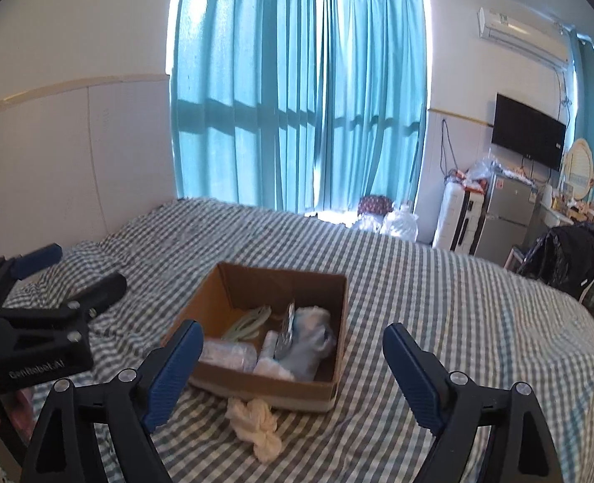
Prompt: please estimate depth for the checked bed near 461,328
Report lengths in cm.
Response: 38.5 centimetres.

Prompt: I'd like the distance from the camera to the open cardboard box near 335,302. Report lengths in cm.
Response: 41.1 centimetres.

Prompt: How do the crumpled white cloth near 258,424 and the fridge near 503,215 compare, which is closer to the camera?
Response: The crumpled white cloth.

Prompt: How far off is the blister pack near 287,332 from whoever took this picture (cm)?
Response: 37.0 centimetres.

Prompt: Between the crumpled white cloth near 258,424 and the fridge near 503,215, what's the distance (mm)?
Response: 1976 millimetres.

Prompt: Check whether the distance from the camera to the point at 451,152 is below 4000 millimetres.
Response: Yes.

